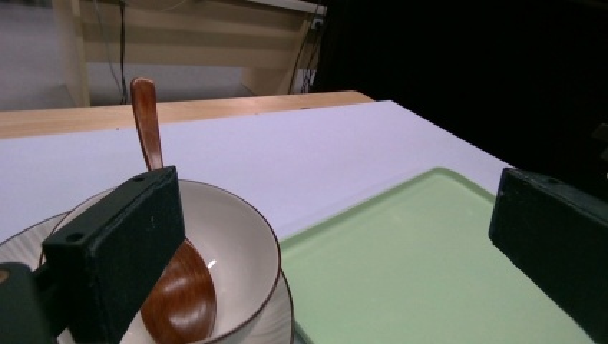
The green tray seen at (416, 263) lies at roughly 309 mm from the camera.
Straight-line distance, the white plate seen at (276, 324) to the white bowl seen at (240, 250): 52 mm.
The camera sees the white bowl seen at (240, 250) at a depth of 209 mm.
